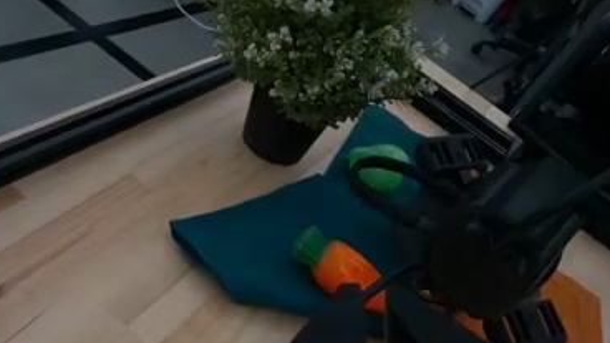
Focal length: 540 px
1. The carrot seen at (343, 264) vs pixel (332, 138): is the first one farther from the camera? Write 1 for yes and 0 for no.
0
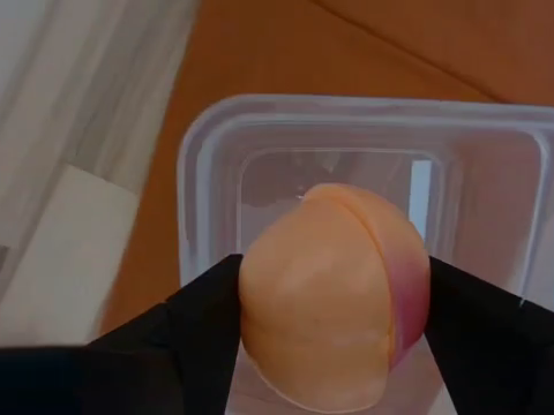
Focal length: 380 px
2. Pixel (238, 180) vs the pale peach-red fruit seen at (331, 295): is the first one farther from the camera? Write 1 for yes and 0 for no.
1
